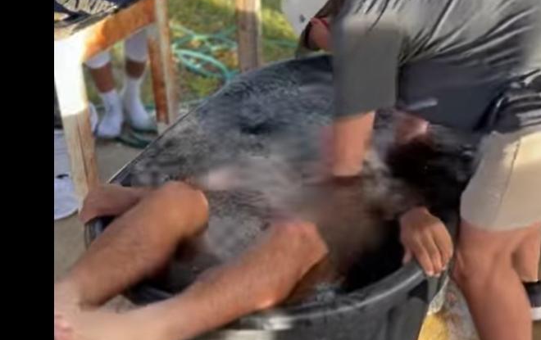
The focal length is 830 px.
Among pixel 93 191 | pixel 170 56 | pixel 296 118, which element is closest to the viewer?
pixel 93 191

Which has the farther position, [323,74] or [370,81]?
[323,74]

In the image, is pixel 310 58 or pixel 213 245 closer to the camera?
pixel 213 245

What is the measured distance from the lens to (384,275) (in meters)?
1.58

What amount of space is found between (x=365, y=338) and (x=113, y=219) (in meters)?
0.53

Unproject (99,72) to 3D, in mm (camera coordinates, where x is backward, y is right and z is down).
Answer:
(-2986, -611, -349)

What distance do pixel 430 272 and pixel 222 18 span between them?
8.61 ft

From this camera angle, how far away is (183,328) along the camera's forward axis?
1.43 metres

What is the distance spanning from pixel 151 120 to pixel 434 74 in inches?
65.9

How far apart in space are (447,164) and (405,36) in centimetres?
52

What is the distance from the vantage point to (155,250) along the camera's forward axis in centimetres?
157

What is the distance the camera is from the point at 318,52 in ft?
6.78

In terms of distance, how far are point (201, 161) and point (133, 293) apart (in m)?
0.47

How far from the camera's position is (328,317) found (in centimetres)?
141

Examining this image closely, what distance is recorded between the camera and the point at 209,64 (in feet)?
11.7

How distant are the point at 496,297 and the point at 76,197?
51.3 inches

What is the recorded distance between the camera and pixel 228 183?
1.85 meters

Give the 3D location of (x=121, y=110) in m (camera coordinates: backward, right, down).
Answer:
(-3.11, -0.55, -0.22)

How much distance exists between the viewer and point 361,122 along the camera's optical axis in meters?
1.53

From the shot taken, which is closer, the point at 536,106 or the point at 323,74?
the point at 536,106

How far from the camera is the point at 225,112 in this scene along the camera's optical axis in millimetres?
2017

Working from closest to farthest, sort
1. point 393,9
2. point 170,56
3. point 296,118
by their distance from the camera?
point 393,9, point 296,118, point 170,56

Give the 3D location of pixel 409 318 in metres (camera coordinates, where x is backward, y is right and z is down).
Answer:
(-1.60, 0.27, 0.29)
